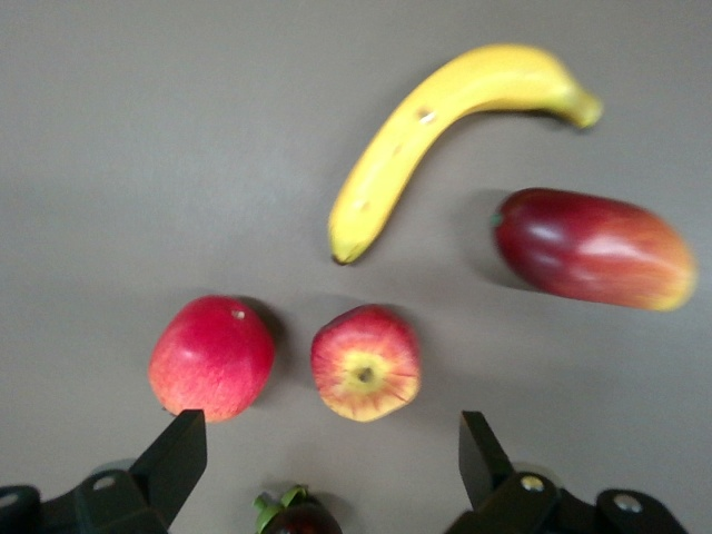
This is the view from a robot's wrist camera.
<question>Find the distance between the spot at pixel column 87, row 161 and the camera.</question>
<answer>31.9 centimeters</answer>
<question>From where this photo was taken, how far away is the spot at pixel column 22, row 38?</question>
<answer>31.6 centimeters</answer>
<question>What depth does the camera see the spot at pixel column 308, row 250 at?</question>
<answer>31.1 centimeters</answer>
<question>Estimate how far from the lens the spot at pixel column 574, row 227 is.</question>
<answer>24.1 centimeters</answer>
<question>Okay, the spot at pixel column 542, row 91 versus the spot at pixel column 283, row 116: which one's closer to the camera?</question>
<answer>the spot at pixel column 542, row 91</answer>
